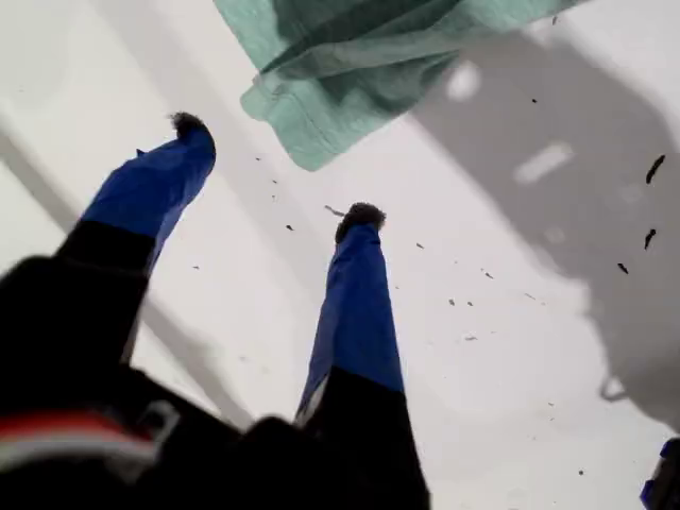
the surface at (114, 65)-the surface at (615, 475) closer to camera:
The surface at (114, 65)
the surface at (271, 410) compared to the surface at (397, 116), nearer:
The surface at (397, 116)
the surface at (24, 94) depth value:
289 millimeters
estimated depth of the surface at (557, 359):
260 millimeters
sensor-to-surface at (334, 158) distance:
237 millimeters
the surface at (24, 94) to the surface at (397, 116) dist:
213 millimeters
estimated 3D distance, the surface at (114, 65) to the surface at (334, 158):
118 millimeters
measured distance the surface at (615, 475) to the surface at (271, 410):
227 millimeters
